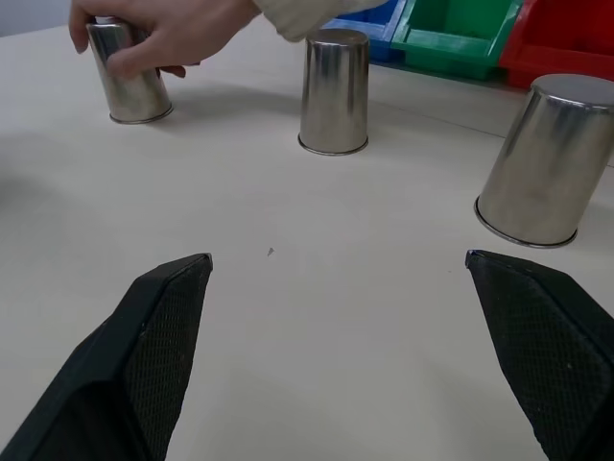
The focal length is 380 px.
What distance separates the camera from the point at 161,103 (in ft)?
1.233

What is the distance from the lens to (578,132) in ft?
0.650

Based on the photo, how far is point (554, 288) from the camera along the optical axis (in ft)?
0.237

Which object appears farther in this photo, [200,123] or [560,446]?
[200,123]

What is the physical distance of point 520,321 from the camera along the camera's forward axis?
7.8 centimetres

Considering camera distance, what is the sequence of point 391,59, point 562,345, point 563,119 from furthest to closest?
point 391,59
point 563,119
point 562,345

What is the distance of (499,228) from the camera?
0.245 m

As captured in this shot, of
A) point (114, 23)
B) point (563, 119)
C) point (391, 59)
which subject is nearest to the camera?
point (563, 119)

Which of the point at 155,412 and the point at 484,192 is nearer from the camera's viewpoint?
the point at 155,412

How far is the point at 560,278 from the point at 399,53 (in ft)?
1.636

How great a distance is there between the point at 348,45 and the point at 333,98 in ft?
0.127

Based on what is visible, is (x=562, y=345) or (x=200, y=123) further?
(x=200, y=123)

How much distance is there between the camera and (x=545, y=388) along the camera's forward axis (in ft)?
0.230

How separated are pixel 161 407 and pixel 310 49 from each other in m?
0.275

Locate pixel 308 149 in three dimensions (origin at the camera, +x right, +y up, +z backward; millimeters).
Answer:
(6, 70, -328)

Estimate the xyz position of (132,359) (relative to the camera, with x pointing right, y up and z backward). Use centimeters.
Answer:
(-2.7, -2.1, -6.0)

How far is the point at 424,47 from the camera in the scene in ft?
1.469

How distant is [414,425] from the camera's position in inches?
5.13

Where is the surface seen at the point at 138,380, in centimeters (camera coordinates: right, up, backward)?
(-2.7, -2.5, -6.1)

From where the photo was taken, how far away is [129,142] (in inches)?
13.50

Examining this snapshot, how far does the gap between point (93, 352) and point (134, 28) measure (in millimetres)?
356

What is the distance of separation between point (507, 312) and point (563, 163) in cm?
16.9

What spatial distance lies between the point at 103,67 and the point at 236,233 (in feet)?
0.742
